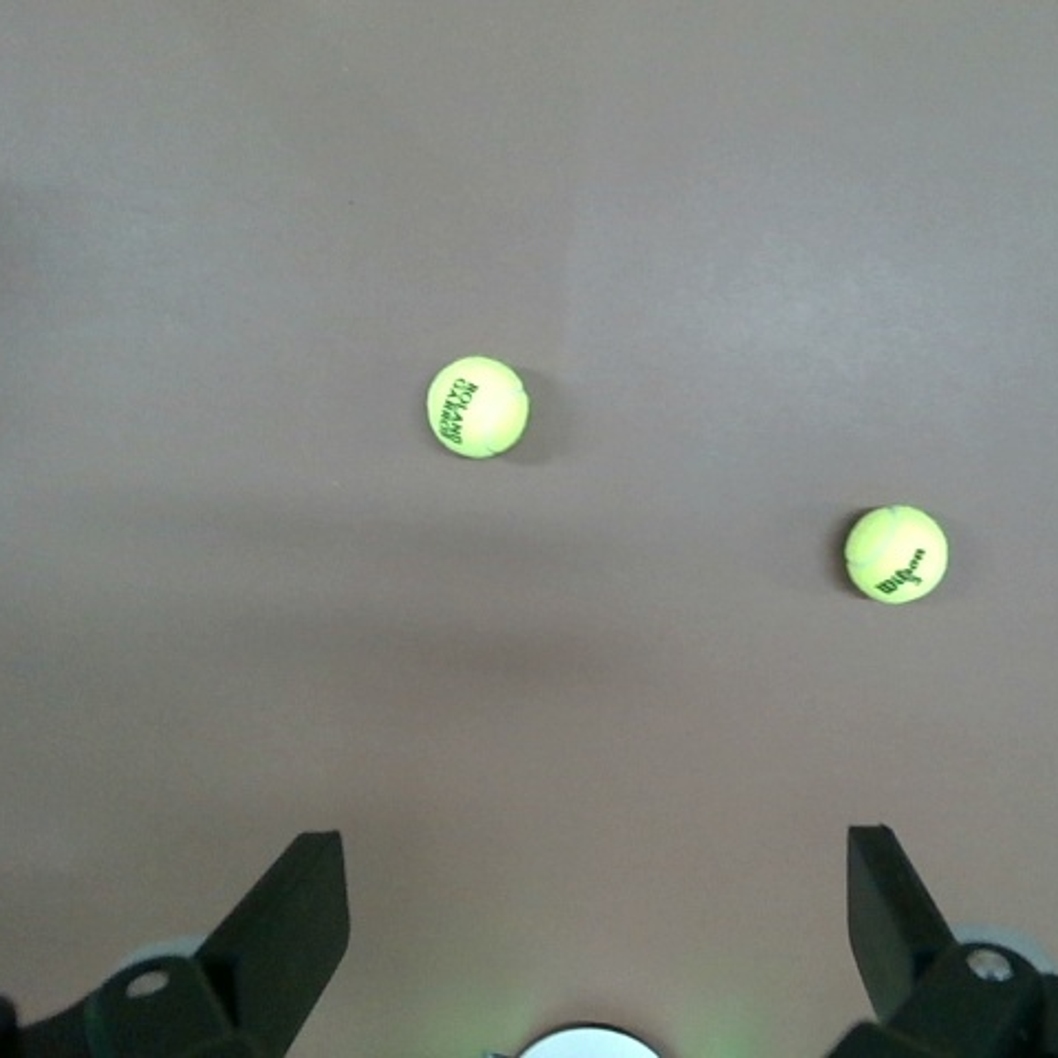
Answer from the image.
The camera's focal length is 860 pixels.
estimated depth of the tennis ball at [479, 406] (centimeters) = 56.2
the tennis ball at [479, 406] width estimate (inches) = 2.6
